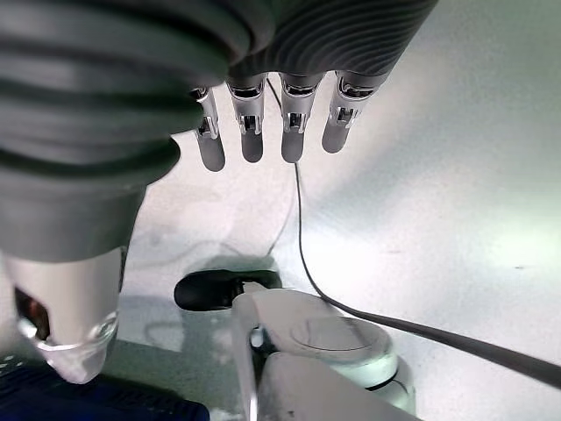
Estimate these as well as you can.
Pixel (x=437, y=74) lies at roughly 60.0 cm from the camera.
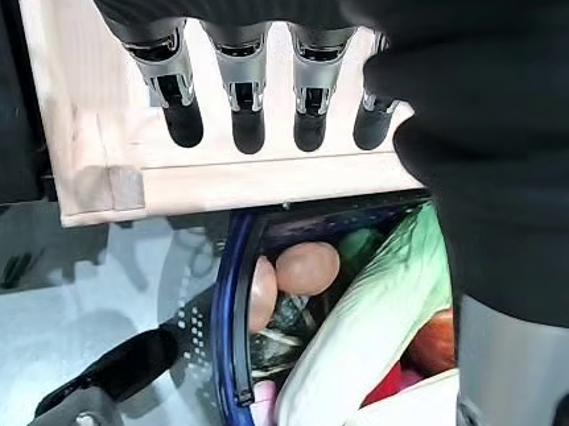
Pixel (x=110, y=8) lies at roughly 9.2 cm from the camera.
